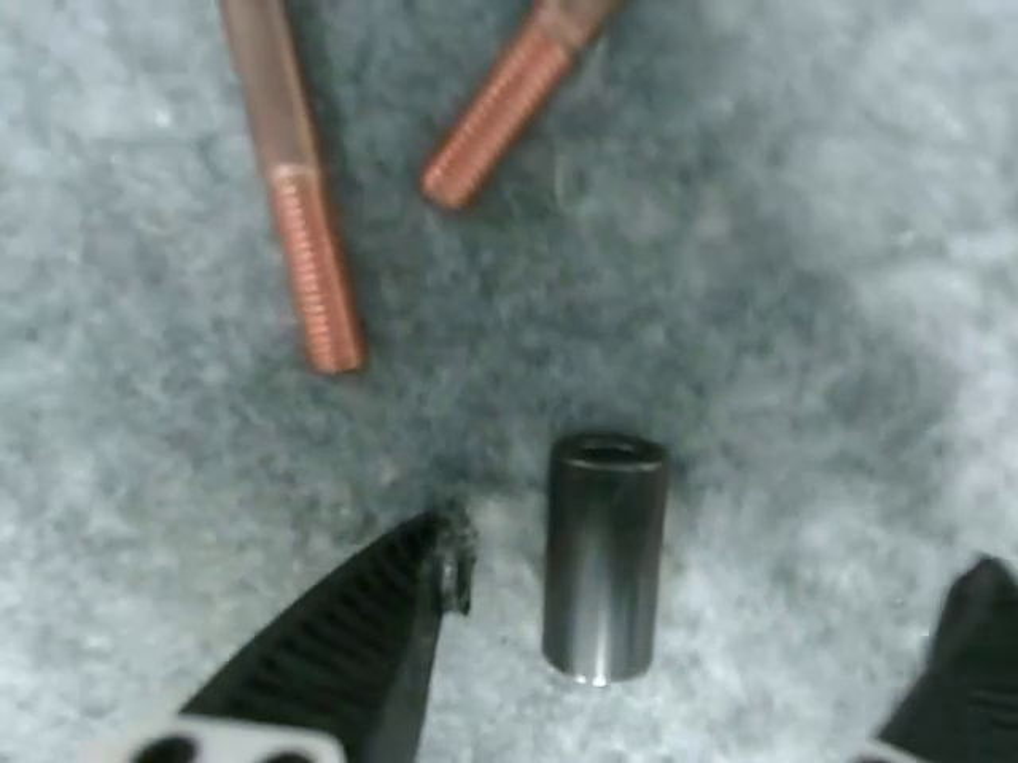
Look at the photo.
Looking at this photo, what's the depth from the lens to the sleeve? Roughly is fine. Roughly 11 centimetres from the viewpoint.
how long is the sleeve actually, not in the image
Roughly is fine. Around 4 centimetres, longest side.
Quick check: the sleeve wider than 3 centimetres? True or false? false
